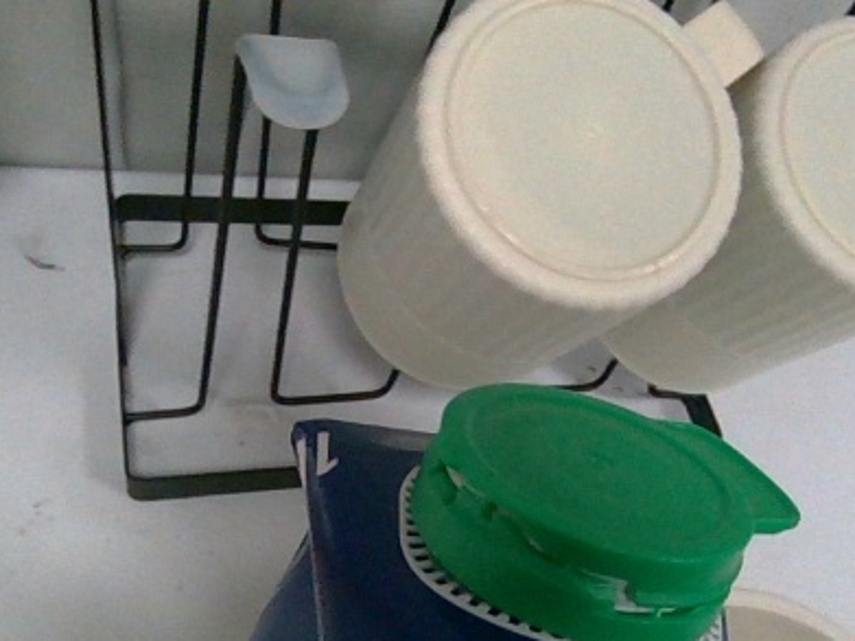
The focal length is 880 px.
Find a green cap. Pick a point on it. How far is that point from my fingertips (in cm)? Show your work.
Where the fingertips would meet: pixel (482, 622), depth: about 10.2 cm
Green cap: pixel (593, 502), depth: about 7.3 cm
Ahead = object depth - fingertip depth = 7.3 - 10.2 = -2.9 cm
Right of the fingertips: about 0.7 cm
Down from the fingertips: about -1.6 cm
Distance = sqrt(ahead^2 + right^2 + down^2) = sqrt((-2.9)^2 + 0.7^2 + (-1.6)^2) = 3.4 cm
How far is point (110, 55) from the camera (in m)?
0.293
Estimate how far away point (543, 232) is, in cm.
17.7
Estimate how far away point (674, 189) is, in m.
0.186
